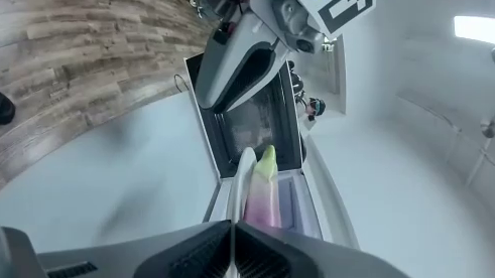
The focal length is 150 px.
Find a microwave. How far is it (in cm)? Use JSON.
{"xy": [264, 120], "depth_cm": 38.4}
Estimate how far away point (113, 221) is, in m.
0.15
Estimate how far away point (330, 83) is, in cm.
360.0
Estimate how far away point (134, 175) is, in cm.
19.9
